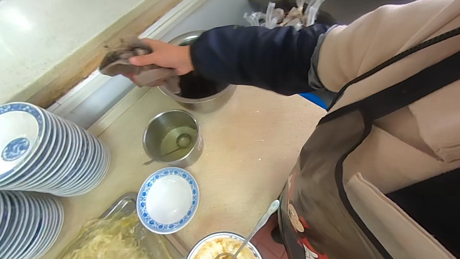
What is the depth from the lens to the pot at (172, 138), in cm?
58.5
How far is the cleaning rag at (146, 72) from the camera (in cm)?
42.4
